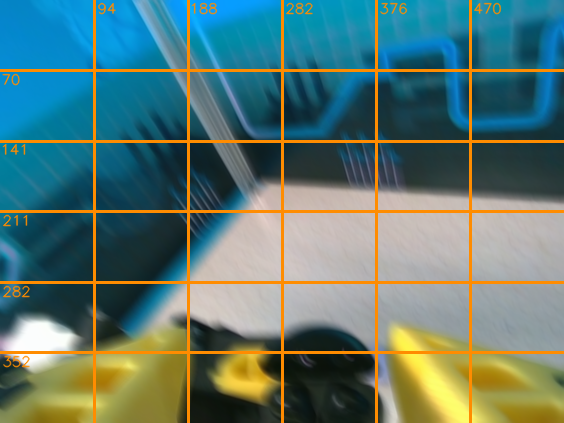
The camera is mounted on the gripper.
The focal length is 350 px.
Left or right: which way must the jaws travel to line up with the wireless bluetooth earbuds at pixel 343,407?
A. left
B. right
B.
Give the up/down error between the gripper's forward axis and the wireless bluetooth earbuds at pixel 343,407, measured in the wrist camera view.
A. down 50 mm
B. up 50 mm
A.
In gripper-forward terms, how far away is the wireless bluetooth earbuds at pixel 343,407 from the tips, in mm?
16 mm.
